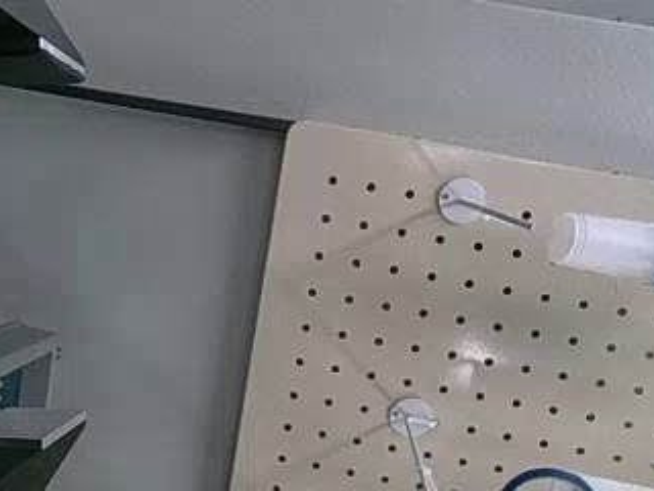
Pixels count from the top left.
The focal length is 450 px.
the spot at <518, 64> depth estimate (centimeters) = 34.7
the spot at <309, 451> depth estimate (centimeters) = 36.3
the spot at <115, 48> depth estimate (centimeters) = 34.7
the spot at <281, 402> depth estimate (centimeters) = 35.7
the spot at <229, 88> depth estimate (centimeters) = 35.1
